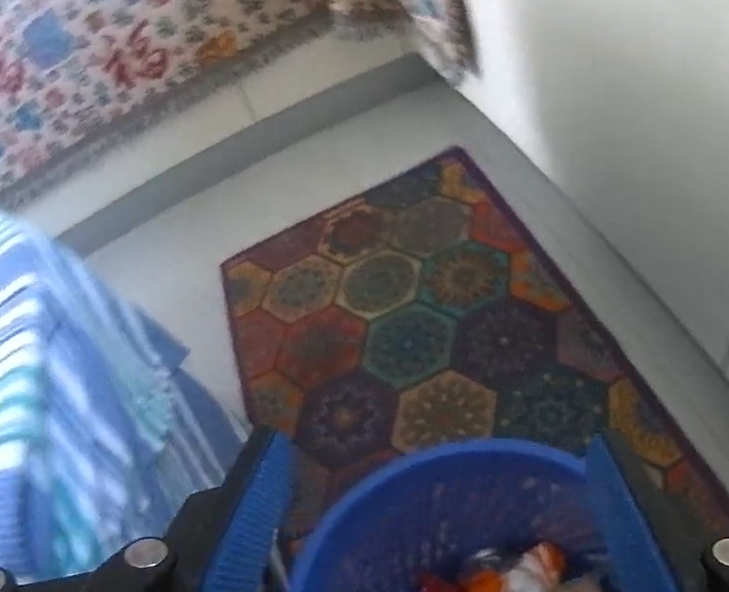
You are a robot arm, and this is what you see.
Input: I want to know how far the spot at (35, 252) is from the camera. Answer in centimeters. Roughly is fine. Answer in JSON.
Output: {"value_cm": 34}
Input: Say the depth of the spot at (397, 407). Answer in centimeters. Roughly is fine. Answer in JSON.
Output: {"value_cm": 67}
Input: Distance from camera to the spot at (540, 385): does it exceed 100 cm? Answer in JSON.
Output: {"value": false}
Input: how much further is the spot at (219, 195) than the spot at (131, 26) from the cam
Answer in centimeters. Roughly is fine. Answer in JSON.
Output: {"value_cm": 26}
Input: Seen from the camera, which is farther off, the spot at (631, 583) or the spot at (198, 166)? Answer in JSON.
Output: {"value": "spot at (198, 166)"}
